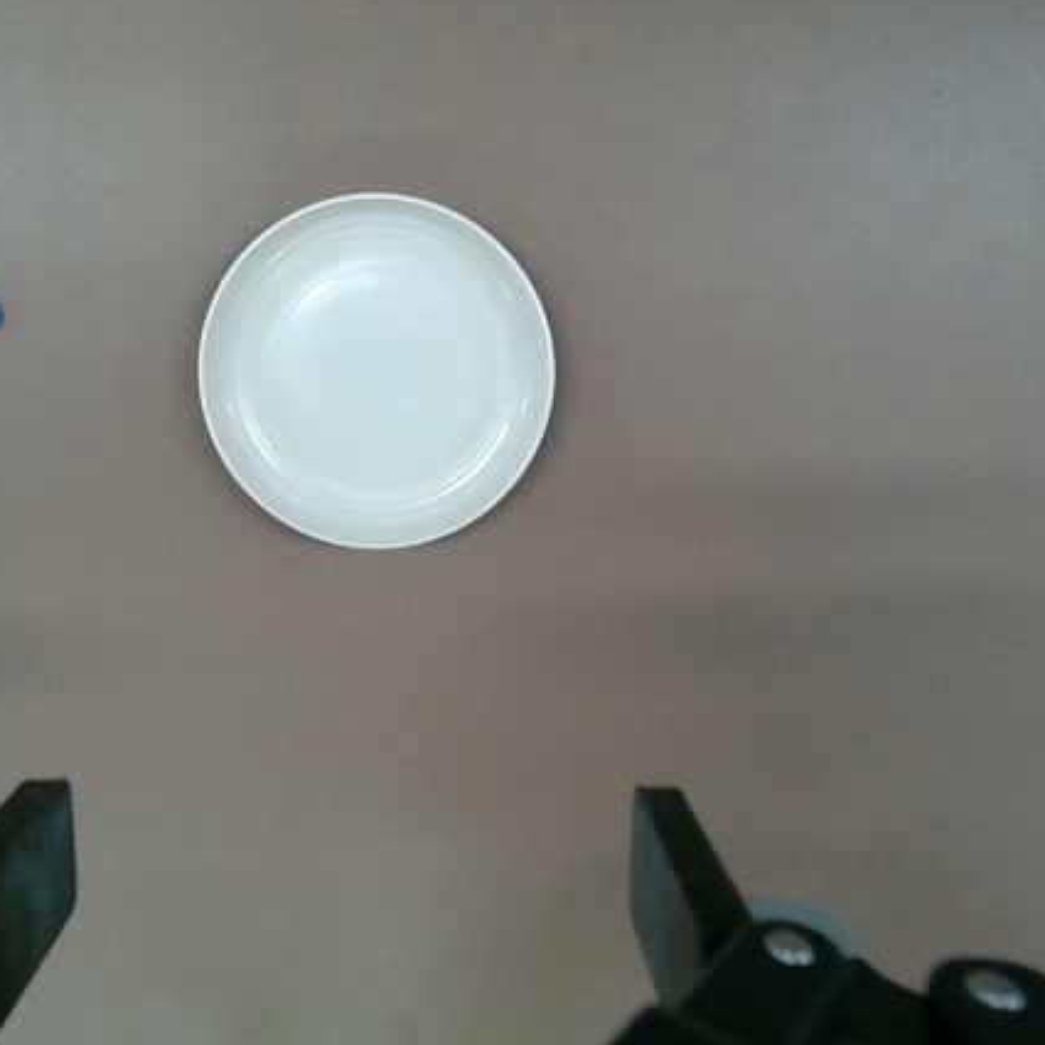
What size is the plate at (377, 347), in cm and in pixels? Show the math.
Actual size: about 19.8 cm
Edge pixels: (200, 371), (554, 371)
Apparent size = 554 - 200 = 354 px
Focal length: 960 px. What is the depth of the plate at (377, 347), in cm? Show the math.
Distance = focal length * actual size / apparent size = 960 * 19.8 / 354 = 53.7 cm
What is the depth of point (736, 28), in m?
0.521
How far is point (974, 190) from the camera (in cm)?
53.7
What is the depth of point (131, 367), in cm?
55.3
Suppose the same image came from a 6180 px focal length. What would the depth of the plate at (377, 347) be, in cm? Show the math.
Distance = focal length * actual size / apparent size = 6180 * 19.8 / 354 = 345.7 cm
